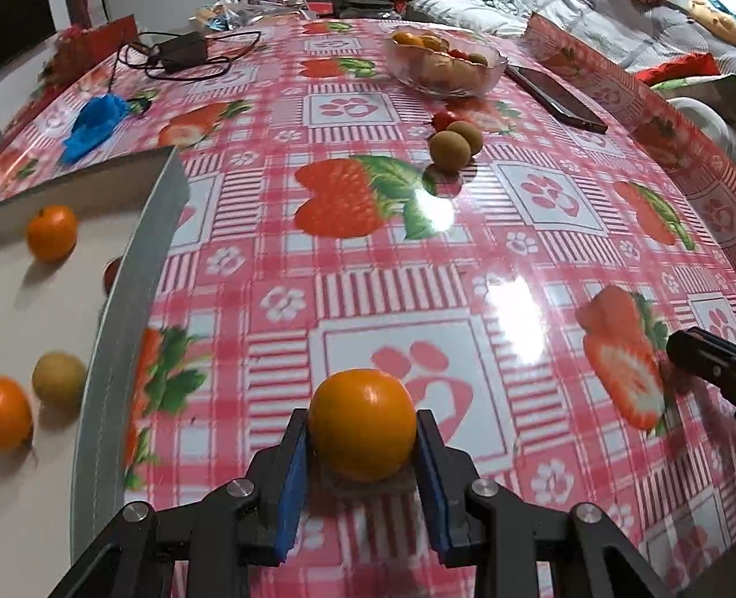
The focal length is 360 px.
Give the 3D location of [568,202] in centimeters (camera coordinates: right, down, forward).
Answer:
(13.7, -6.9, 21.2)

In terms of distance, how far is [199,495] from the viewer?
0.102 meters

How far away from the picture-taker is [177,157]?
169 mm

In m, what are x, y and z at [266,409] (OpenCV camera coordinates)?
(-0.038, 0.041, 0.124)

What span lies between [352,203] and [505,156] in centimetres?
12.9

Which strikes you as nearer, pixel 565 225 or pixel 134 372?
pixel 134 372

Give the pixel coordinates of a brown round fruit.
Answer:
(58,378)

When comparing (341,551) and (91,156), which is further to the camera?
(91,156)

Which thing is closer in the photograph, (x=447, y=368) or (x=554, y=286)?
(x=447, y=368)

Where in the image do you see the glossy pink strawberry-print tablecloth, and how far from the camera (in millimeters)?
(485, 238), 181 millimeters

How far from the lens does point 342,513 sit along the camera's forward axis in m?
0.103

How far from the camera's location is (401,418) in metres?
0.098

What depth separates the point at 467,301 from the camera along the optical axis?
157mm

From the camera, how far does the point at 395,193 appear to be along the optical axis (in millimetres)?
198

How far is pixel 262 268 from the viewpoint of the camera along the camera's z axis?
0.530 ft

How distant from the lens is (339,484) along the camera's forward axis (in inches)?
4.30

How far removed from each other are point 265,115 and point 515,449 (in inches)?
11.15

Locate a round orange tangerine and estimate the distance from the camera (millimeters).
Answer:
[361,425], 93 millimeters

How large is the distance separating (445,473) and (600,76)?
584 millimetres

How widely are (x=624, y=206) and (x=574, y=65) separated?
38.4 cm
